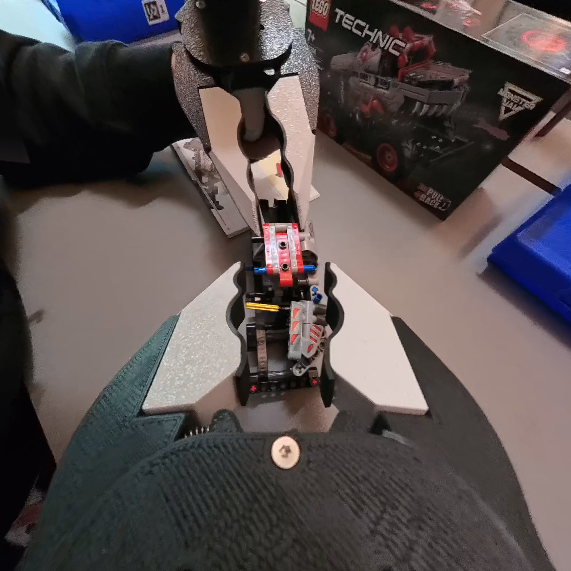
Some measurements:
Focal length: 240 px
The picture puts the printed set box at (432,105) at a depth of 23 centimeters.
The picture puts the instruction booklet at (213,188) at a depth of 30 centimeters.
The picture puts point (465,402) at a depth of 6 centimeters.
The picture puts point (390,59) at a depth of 23 centimeters.
